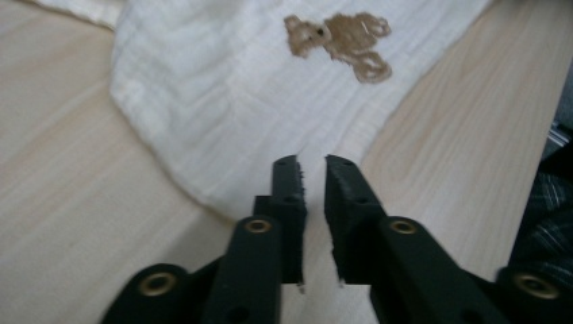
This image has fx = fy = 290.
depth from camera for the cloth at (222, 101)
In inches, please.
6.5
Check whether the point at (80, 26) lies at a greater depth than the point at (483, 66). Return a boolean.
False
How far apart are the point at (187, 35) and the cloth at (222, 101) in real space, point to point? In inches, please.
2.1
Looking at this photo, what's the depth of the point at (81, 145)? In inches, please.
5.6
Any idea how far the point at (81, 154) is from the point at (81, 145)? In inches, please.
0.2
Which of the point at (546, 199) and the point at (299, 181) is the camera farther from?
point at (546, 199)
